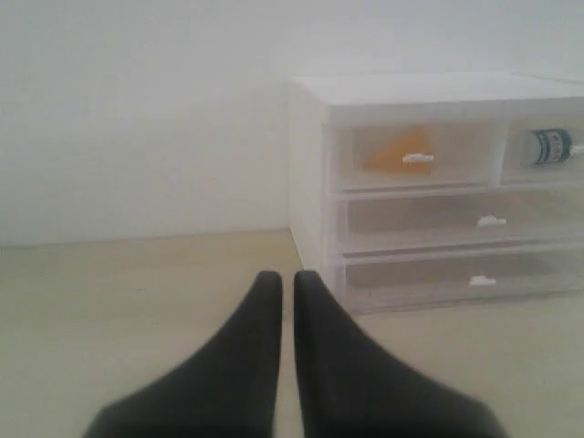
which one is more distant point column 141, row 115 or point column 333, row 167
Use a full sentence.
Between point column 141, row 115 and point column 333, row 167, the object deeper in the scene is point column 141, row 115.
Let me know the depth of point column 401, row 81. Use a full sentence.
Seen from the camera, point column 401, row 81 lies at a depth of 568 mm.
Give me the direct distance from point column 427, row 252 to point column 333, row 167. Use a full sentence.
The Euclidean distance from point column 427, row 252 to point column 333, row 167 measures 142 mm.
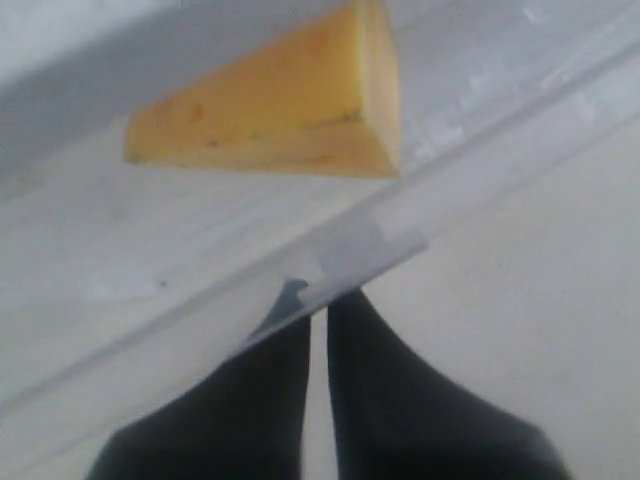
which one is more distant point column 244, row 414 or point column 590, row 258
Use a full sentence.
Between point column 244, row 414 and point column 590, row 258, the object deeper in the scene is point column 590, row 258.
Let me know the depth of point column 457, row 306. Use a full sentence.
Seen from the camera, point column 457, row 306 lies at a depth of 266 mm.
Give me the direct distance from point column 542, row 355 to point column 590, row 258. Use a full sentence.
The Euclidean distance from point column 542, row 355 to point column 590, row 258 measures 59 mm.
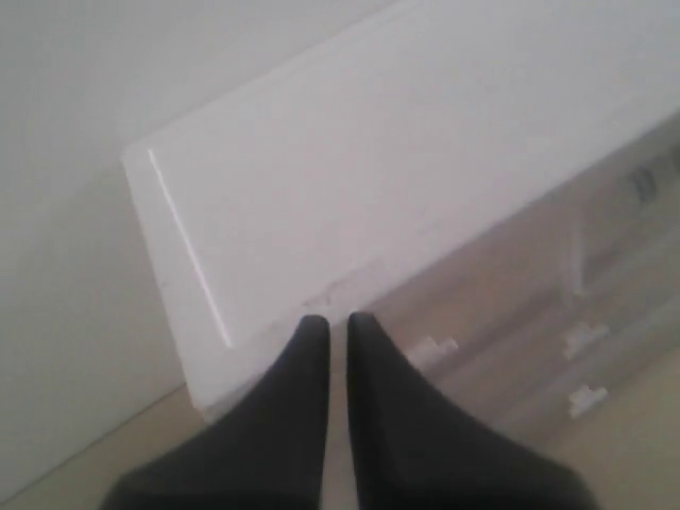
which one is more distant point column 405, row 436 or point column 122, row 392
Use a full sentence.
Between point column 405, row 436 and point column 122, row 392, the object deeper in the scene is point column 122, row 392.
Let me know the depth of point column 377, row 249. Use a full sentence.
Seen from the camera, point column 377, row 249 lies at a depth of 230 mm.
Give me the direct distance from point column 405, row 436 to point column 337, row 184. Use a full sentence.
The Euclidean distance from point column 405, row 436 to point column 337, row 184 measures 216 mm.
